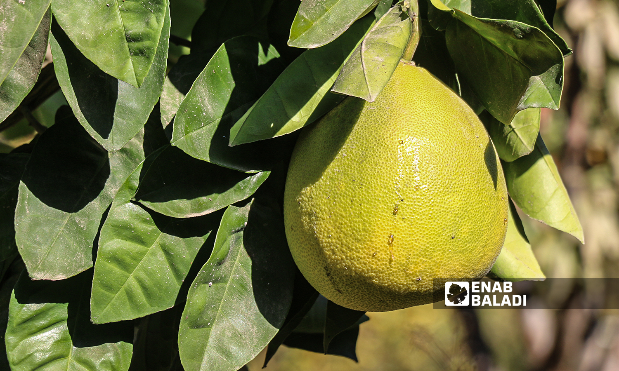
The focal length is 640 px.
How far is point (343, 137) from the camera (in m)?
0.41
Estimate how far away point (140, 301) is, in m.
0.42
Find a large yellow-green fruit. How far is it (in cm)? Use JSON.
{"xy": [395, 197], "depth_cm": 39.5}
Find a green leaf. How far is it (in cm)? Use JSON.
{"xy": [67, 196], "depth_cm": 42.8}
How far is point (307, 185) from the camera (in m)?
0.41
